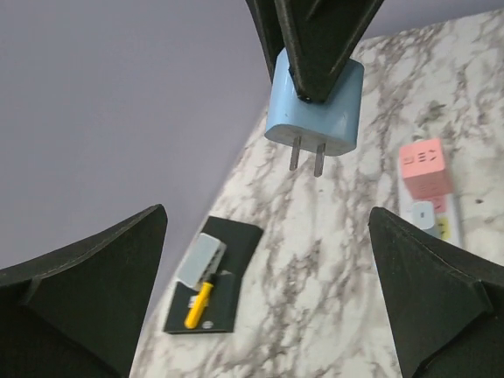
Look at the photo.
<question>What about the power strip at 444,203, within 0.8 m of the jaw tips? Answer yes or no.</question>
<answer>yes</answer>
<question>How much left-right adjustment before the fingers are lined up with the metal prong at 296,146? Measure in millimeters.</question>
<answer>13 mm right.</answer>
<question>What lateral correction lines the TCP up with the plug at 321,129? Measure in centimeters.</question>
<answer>2.4 cm right or so.</answer>
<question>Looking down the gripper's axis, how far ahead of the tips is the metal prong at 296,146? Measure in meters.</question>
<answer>0.036 m or so.</answer>
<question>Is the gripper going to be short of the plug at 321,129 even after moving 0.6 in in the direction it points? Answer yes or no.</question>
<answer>yes</answer>
